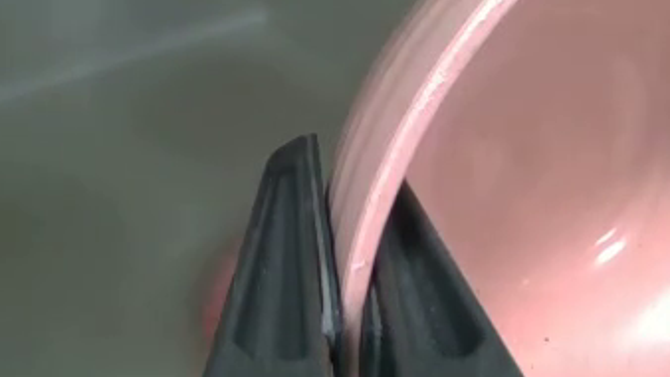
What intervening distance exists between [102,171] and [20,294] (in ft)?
0.360

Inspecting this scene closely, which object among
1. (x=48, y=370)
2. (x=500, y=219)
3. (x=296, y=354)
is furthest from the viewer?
(x=48, y=370)

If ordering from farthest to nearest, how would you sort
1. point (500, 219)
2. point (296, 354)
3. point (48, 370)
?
point (48, 370) > point (500, 219) > point (296, 354)

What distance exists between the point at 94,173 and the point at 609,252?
360 mm

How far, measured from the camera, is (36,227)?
402 mm

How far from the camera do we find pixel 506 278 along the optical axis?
0.530ft

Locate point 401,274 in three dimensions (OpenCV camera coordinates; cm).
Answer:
(0.9, 1.2, 9.1)

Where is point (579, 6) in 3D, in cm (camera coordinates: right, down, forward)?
(5.0, -3.8, 13.8)

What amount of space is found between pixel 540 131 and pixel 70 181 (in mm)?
367

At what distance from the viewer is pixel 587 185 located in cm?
16.4

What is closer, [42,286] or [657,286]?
[657,286]

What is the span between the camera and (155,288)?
374mm

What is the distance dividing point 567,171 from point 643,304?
0.129 feet

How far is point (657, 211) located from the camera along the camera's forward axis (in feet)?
0.551

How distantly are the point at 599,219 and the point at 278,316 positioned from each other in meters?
0.113

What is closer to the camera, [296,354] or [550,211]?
[296,354]

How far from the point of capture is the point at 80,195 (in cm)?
42.8

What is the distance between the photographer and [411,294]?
0.088 meters

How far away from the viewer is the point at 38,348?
334 mm

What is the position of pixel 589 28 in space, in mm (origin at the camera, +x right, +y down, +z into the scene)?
(54, -34, 143)

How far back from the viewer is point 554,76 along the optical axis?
14.8cm

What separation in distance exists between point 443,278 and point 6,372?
1.010 ft
